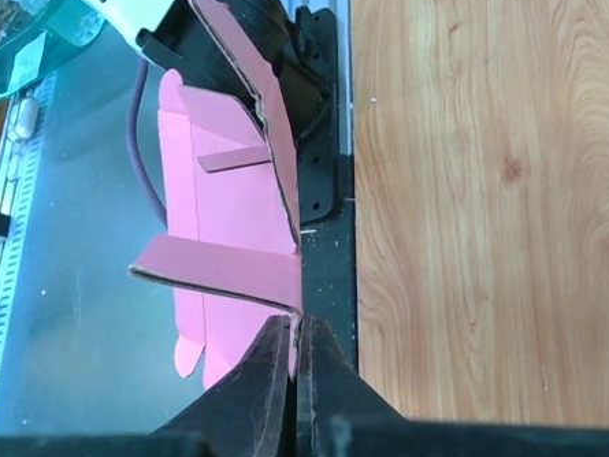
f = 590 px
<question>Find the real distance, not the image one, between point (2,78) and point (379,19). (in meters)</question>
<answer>About 0.659 m, straight-line.</answer>
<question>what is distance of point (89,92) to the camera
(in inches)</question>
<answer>29.3 in or so.</answer>
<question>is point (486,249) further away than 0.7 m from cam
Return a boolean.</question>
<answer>False</answer>
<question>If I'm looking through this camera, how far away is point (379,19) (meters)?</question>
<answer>The depth is 0.491 m.</answer>
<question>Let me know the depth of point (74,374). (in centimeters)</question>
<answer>It's about 56.8 cm away.</answer>
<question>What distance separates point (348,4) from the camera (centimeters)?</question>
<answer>The camera is 51.9 cm from point (348,4).</answer>
